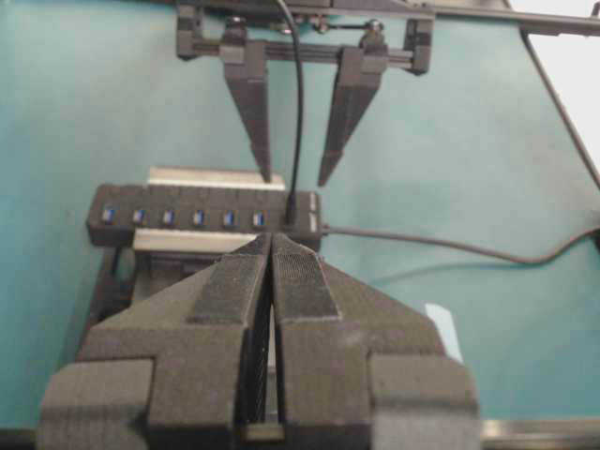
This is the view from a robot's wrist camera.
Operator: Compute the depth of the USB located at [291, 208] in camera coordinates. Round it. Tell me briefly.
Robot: Depth: 36 centimeters.
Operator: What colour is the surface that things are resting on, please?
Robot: A teal or blue-green surface
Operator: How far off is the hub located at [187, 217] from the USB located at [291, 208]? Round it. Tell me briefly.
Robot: Just about 6 centimeters.
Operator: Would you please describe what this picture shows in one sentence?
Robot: A wrist-camera view shows dark gripper jaws in the foreground, a black USB hub with a row of blue ports and a cable plugged into it, and another two-fingered gripper on the far side, all over a teal surface.
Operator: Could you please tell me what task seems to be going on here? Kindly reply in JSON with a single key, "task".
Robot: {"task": "plugging a cable into a USB hub or unplugging it"}
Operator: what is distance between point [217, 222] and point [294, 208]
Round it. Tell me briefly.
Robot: About 5 centimeters, straight-line.
